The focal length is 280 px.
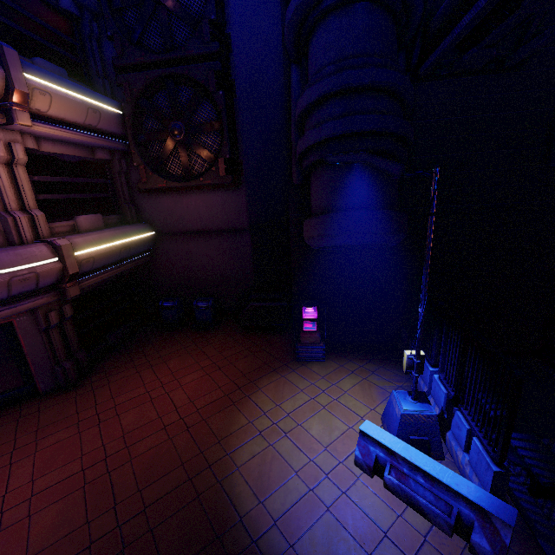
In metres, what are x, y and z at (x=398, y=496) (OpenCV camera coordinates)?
(2.24, 4.06, 5.15)

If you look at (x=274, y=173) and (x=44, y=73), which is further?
(x=274, y=173)

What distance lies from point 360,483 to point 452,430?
232cm

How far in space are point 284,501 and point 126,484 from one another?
331cm

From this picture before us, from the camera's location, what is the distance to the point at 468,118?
26.5 ft

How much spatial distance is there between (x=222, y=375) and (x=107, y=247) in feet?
19.8

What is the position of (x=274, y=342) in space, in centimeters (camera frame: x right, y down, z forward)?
(-12, 254, 1078)

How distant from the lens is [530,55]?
756 cm

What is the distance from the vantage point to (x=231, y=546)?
4.63 meters

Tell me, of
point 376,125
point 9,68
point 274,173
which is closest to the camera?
point 376,125

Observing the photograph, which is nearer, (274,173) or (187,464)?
(187,464)

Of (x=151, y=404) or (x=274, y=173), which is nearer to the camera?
(x=151, y=404)

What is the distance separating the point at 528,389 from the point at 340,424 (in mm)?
5527

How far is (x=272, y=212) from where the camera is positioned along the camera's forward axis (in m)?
12.8

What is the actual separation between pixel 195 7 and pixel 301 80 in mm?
5116

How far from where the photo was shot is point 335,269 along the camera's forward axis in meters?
9.55

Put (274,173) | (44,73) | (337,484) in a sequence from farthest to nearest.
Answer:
1. (274,173)
2. (44,73)
3. (337,484)

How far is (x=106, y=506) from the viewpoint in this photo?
5.36 m

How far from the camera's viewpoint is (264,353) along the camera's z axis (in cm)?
1013

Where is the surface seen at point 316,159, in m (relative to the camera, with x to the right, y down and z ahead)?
(0.94, -2.82, 6.61)

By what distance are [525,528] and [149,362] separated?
10.3 metres

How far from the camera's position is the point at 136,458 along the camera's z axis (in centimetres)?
634

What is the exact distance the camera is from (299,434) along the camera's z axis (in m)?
6.66
